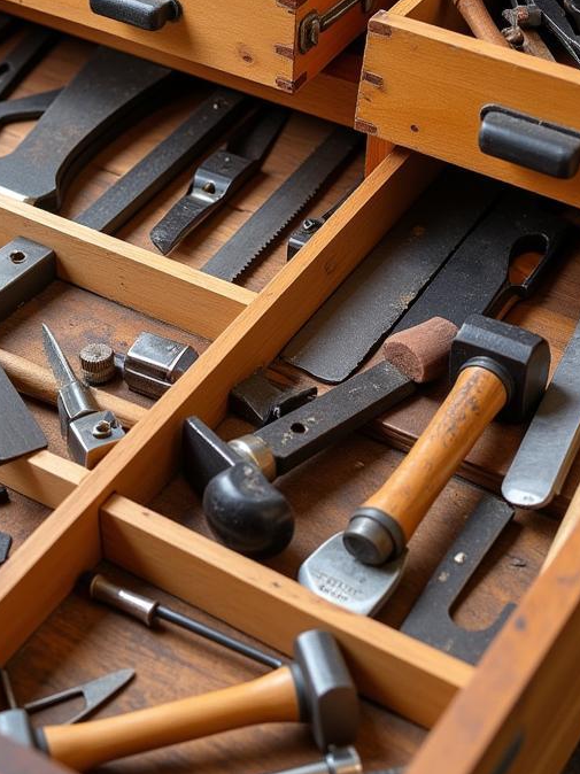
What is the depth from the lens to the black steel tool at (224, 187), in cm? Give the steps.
Edges: (153, 246), (286, 113)
Actual span across the line of sight ≈ 23.1 cm
Apparent span = √((286 - 153)² + (246 - 113)²) = 188 px
Focal length ≈ 1440 px
Depth = focal length · actual span / apparent span = 1440 · 23.1 / 188 = 176.9 cm
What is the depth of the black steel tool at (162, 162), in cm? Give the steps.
Edges: (93, 228), (239, 96)
Actual span across the line of sight ≈ 24.5 cm
Apparent span = √((239 - 93)² + (228 - 96)²) = 197 px
Depth = focal length · actual span / apparent span = 1440 · 24.5 / 197 = 179.1 cm
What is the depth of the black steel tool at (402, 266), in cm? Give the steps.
Edges: (481, 179), (307, 374)
Actual span across the line of sight ≈ 28.6 cm
Apparent span = √((481 - 307)² + (374 - 179)²) = 261 px
Depth = focal length · actual span / apparent span = 1440 · 28.6 / 261 = 157.8 cm
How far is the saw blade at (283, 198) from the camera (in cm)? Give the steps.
Edges: (355, 133), (216, 277)
Actual span across the line of sight ≈ 24.1 cm
Apparent span = √((355 - 216)² + (277 - 133)²) = 200 px
Depth = focal length · actual span / apparent span = 1440 · 24.1 / 200 = 173.5 cm
